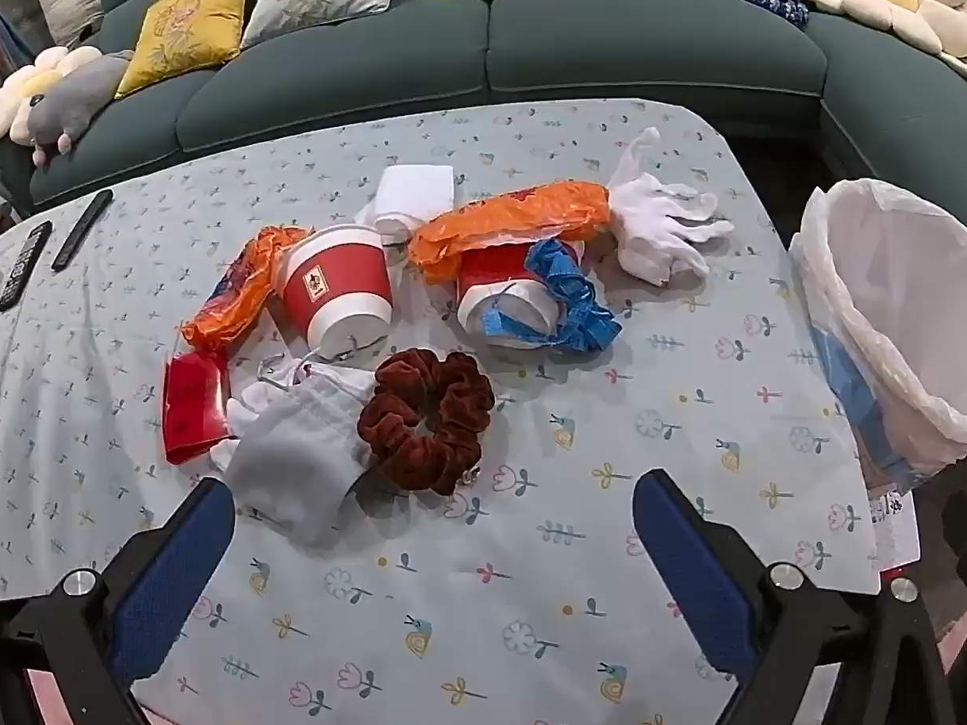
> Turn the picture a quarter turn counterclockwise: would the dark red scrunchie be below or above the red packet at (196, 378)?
above
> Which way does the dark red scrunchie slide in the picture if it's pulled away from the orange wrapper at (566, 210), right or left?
left
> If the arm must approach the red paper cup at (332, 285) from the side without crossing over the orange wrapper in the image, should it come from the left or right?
left
